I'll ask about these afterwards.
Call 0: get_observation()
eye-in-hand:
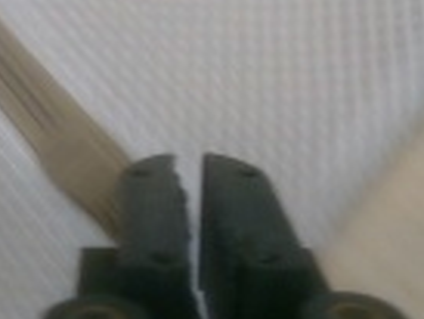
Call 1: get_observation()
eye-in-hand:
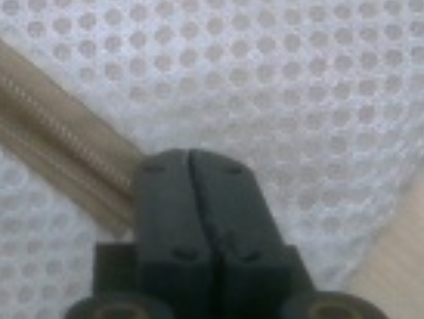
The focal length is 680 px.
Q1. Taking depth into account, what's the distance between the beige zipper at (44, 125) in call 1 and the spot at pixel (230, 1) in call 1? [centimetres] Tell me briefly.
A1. roughly 3.8 cm

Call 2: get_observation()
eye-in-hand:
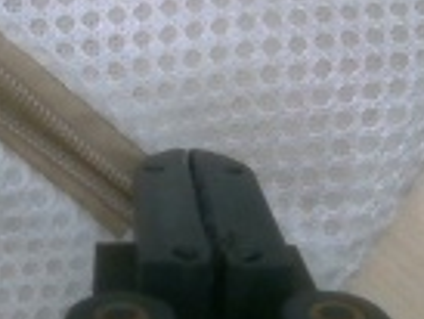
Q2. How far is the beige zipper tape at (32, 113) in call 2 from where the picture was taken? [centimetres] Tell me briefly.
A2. Maybe 10.0 cm.

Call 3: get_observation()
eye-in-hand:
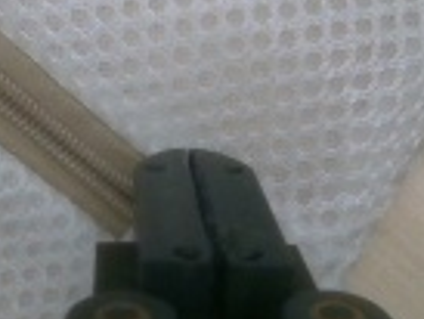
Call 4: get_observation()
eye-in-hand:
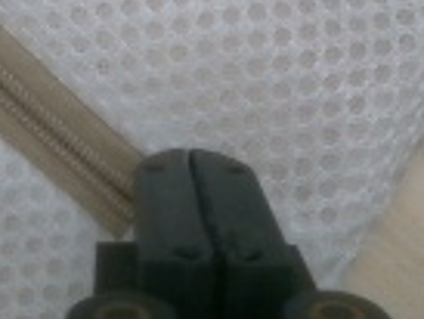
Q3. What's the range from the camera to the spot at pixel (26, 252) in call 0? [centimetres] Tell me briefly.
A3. The depth is 14.1 cm.

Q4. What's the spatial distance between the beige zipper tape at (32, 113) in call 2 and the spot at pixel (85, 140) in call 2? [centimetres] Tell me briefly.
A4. Looks like 1.1 cm.

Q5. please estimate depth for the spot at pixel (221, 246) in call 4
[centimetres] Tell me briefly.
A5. Somewhere near 7.2 cm.

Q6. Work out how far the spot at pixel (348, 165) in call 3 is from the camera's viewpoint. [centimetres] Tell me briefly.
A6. Looks like 10.9 cm.

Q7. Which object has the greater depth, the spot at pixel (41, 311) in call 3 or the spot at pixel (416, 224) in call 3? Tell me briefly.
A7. The spot at pixel (416, 224) in call 3 lies farther out.

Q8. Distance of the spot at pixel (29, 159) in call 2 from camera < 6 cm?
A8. No

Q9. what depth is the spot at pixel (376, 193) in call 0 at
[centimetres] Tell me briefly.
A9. Approximately 15.5 cm.

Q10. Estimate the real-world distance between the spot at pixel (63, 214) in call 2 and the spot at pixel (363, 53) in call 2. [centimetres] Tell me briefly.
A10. Straight line: 5.5 cm.

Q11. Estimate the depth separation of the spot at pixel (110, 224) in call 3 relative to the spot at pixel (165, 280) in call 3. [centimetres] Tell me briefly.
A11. About 2.4 cm further away.

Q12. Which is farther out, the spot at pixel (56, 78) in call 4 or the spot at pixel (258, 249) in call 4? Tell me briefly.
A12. It would be the spot at pixel (56, 78) in call 4.

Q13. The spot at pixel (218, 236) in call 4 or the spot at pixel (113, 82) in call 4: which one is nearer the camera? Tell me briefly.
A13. Going with the spot at pixel (218, 236) in call 4.

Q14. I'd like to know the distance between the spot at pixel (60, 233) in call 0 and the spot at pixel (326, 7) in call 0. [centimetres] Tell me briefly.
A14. I'd say 8.0 cm.

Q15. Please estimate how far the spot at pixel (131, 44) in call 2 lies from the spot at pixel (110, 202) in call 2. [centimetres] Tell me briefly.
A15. Around 3.0 cm.

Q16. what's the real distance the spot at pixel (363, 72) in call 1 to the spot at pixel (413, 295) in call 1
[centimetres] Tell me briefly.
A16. Roughly 3.8 cm.

